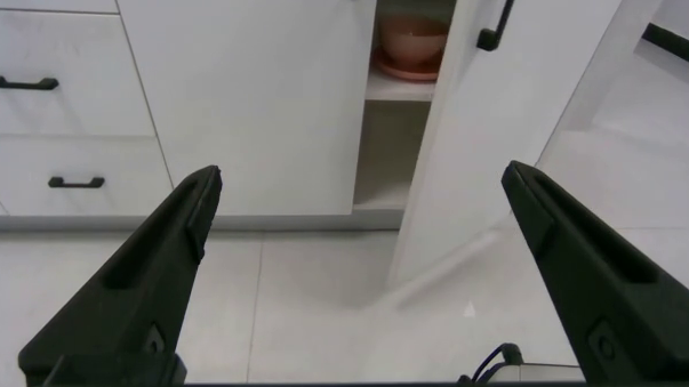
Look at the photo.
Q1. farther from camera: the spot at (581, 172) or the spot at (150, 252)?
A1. spot at (581, 172)

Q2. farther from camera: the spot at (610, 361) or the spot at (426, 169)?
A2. spot at (426, 169)

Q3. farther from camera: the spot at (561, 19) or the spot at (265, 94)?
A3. spot at (265, 94)

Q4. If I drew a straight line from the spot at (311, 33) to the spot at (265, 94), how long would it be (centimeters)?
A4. 13.1

